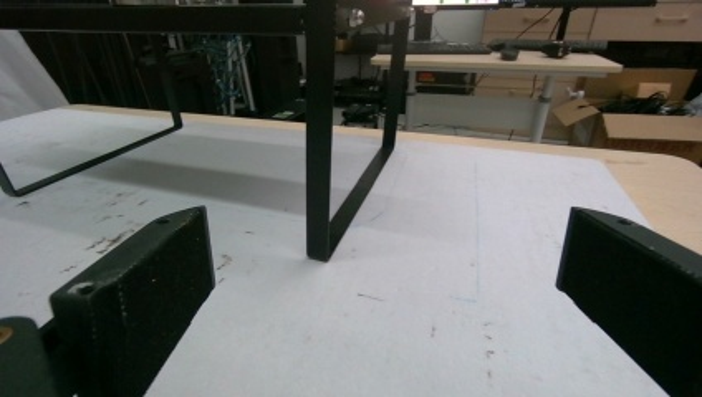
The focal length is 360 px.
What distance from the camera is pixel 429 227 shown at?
266mm

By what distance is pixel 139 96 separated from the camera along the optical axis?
1.474 m

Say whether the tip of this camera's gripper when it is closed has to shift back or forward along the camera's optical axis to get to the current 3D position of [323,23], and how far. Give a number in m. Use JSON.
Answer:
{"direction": "forward", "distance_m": 0.052}

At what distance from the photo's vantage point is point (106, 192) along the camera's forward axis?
1.049 ft

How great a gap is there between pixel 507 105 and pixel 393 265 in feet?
5.025

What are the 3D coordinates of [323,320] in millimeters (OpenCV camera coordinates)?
(-14, 65, 190)

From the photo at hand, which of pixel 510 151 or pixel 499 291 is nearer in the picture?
pixel 499 291

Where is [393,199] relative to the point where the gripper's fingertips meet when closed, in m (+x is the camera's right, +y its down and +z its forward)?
(0.027, -0.005, 0.191)

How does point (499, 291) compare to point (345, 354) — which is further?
point (499, 291)

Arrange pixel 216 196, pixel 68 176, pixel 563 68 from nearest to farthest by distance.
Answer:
pixel 216 196 → pixel 68 176 → pixel 563 68

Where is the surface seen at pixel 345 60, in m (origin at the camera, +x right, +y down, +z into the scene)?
(-0.049, -1.223, 3.199)

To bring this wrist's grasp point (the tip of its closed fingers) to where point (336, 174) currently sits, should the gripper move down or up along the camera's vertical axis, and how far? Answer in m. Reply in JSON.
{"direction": "up", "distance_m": 0.029}

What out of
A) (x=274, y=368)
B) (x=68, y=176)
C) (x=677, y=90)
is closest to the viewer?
(x=274, y=368)

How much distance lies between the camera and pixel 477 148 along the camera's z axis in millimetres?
404

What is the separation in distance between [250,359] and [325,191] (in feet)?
0.309

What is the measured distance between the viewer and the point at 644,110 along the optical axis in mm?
1840

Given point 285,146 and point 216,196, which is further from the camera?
point 285,146

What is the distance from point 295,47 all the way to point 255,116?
0.548m

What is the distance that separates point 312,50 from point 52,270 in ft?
0.705

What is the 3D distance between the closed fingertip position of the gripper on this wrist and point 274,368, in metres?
0.100

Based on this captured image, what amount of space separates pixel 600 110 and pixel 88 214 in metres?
2.275

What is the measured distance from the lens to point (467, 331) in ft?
0.599

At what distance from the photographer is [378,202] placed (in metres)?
0.298

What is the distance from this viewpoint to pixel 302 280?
0.217 m

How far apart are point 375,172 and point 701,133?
186.1 cm

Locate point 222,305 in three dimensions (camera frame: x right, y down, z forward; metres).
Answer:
(-0.071, 0.060, 0.200)

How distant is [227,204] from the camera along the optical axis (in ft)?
0.981
